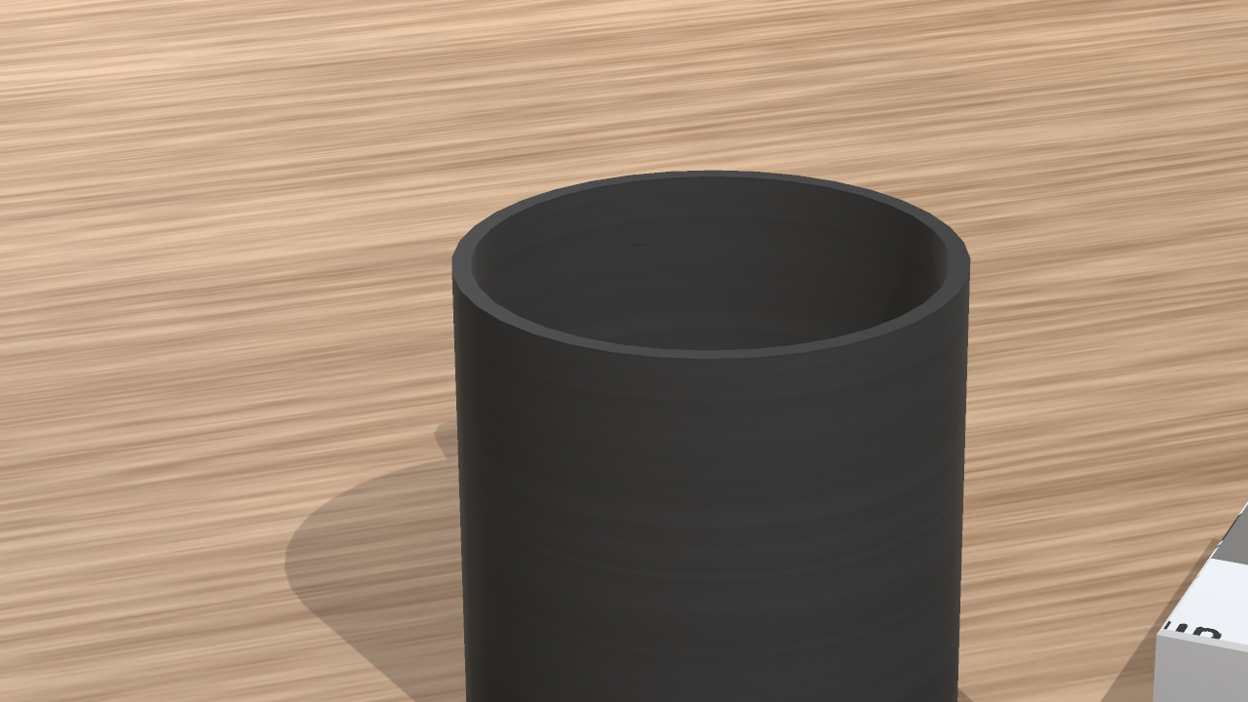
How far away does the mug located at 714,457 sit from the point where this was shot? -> Approximately 494mm
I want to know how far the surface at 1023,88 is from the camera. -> Approximately 843mm
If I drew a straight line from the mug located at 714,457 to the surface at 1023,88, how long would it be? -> Approximately 368mm
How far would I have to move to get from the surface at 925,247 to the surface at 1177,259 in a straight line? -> Approximately 210mm
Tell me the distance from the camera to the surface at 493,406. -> Approximately 510mm
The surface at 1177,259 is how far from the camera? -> Approximately 735mm
